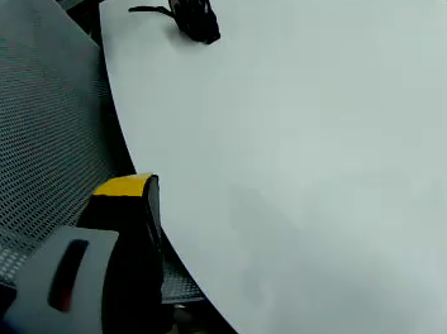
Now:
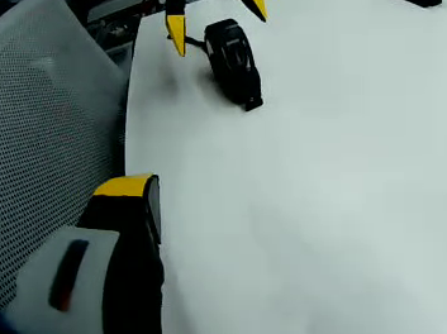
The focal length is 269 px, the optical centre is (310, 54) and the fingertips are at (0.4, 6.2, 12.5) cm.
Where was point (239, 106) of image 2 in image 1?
[202, 42]
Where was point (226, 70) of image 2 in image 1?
[189, 14]
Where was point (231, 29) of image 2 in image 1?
out of view
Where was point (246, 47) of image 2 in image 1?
out of view
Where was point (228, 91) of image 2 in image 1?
[192, 33]
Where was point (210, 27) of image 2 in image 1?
out of view
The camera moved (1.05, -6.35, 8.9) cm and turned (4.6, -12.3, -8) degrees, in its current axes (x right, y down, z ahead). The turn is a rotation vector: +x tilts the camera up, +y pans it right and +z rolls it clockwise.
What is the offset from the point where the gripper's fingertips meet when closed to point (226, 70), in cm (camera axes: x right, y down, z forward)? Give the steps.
Same point in image 1: (189, 14)
Lens distortion: too large to triangulate
Depth ≈ 29.4 cm
Right of the camera ≈ -9.6 cm
Down from the camera ≈ 1.8 cm
Offset = (right, down, depth) - fingertips = (-9.6, 1.8, 29.4) - (0.4, 6.2, 12.5) = (-10.0, -4.4, 16.9) cm
Between the fingers? no
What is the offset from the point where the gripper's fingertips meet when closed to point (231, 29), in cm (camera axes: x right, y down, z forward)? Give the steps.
Same point in image 1: out of view, so can't triangulate
Depth ≈ 30.5 cm
Right of the camera ≈ -9.3 cm
Down from the camera ≈ -2.9 cm
Offset = (right, down, depth) - fingertips = (-9.3, -2.9, 30.5) - (0.4, 6.2, 12.5) = (-9.7, -9.1, 18.0) cm
Between the fingers? no
